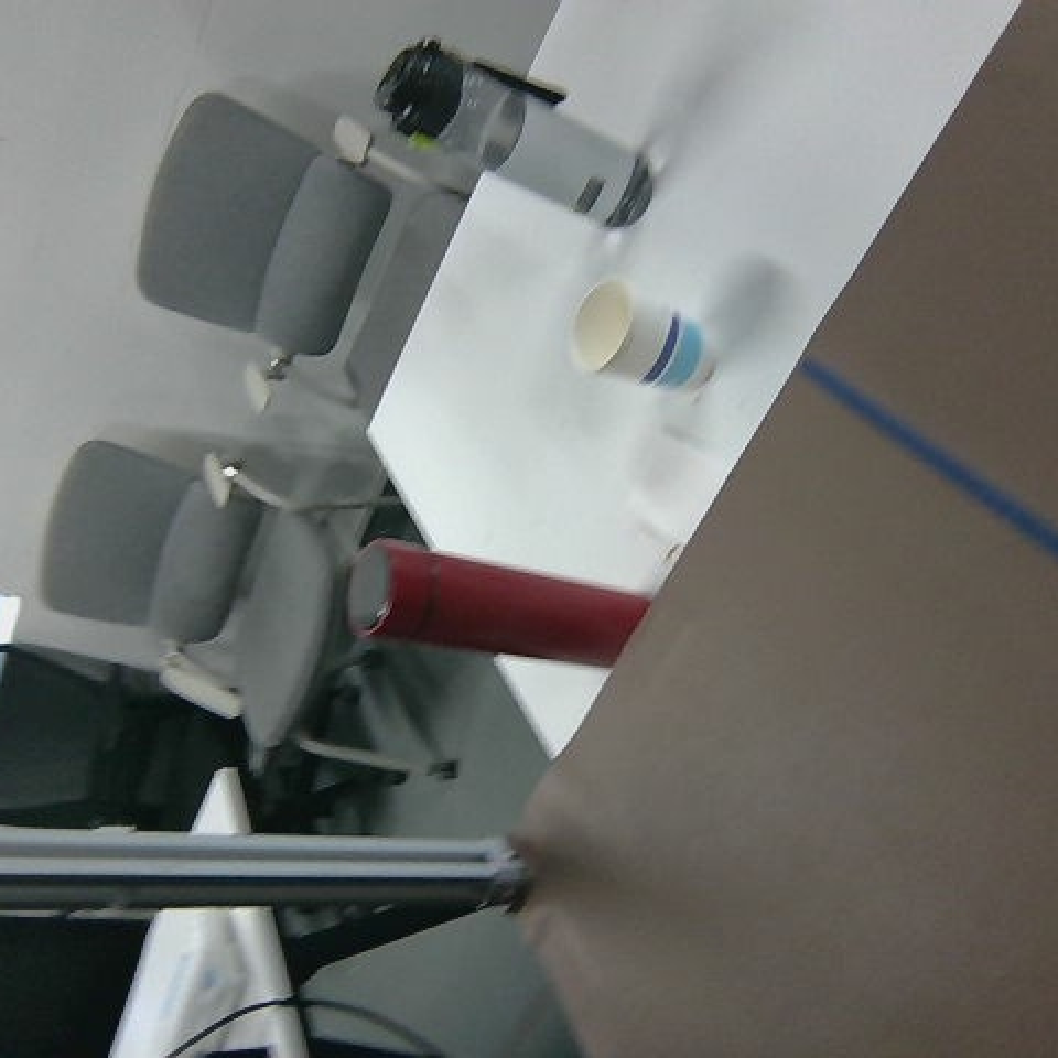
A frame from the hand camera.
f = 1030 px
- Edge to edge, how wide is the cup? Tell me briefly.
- About 5.8 centimetres across.
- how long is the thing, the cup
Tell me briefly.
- 9.9 centimetres or so.
